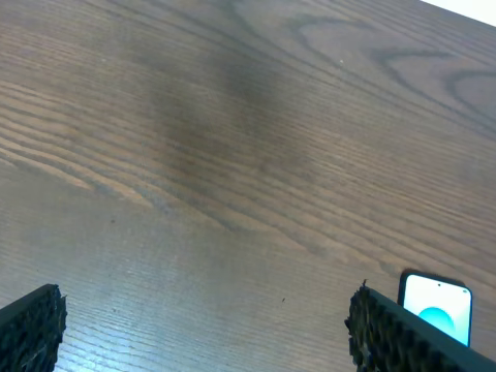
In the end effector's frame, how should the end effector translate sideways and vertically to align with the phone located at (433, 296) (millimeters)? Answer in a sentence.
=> The alignment correction needed for the phone located at (433, 296) in the end effector's frame is 229 millimeters to the right and 178 millimeters down.
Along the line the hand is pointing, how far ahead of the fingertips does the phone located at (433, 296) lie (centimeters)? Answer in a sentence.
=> Along the tool axis, the phone located at (433, 296) sits beyond the tool tip by 18.6 centimeters.
